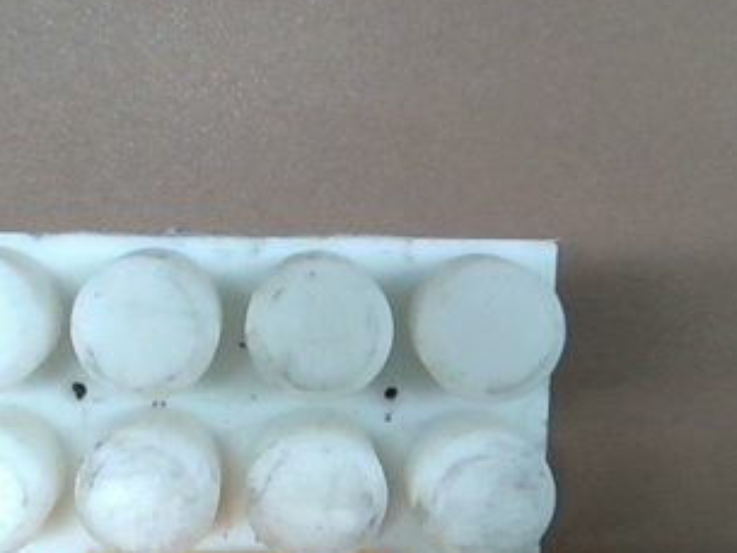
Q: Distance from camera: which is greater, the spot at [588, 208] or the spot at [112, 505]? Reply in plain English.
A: Of the spot at [588, 208] and the spot at [112, 505], the more distant from the viewpoint is the spot at [588, 208].
